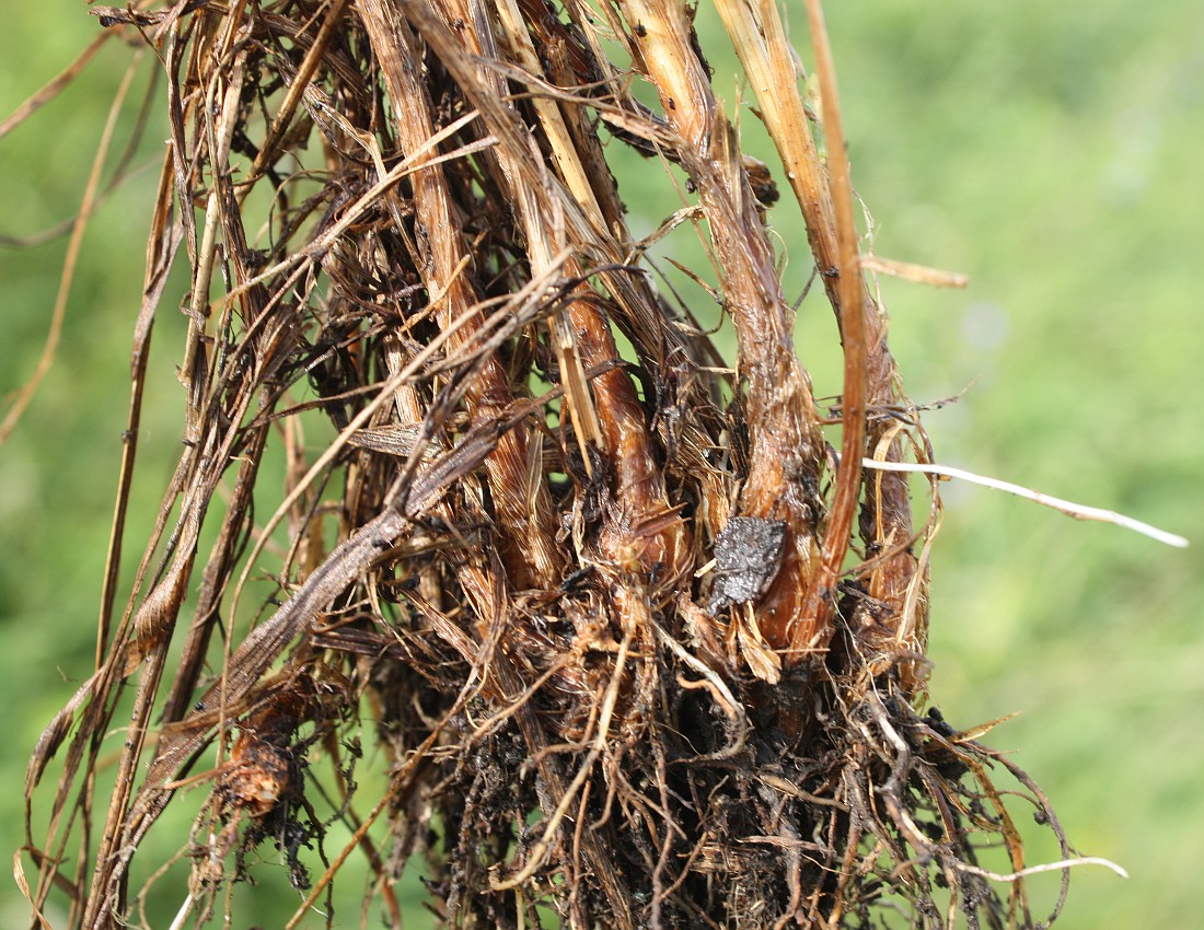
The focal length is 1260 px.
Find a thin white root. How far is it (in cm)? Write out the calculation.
Pixel: (1037, 497)
Edge pixels: (864, 458), (1187, 541)
Size in pixels = sqrt((1187 - 864)^2 + (541 - 458)^2) = 333 px
Real size ≈ 3.3 cm
Depth = focal length * real size / size in pixels = 1260 * 3.3 / 333 = 12.5 cm
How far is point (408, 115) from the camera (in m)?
0.133
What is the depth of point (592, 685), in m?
0.136
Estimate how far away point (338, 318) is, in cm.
14.3
